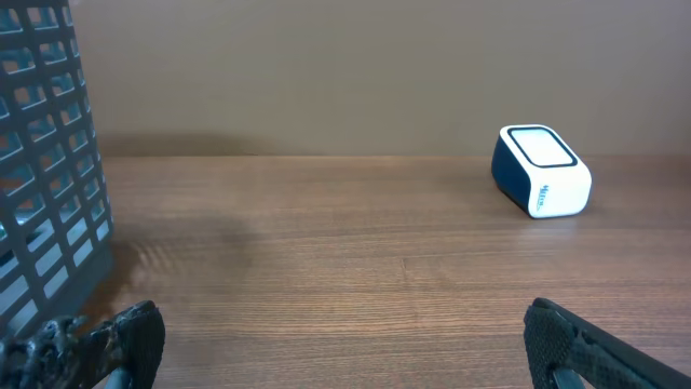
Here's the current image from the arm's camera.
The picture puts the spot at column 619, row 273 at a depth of 0.365 m.
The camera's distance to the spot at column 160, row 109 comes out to 0.585 m.
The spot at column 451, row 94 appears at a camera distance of 0.584 m.
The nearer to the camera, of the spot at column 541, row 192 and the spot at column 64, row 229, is the spot at column 64, row 229.
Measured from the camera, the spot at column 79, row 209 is 0.297 m away.
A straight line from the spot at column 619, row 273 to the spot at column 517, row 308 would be 0.137 m long.
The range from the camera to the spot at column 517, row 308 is 0.322 m.
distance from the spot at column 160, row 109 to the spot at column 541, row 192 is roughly 0.593 m
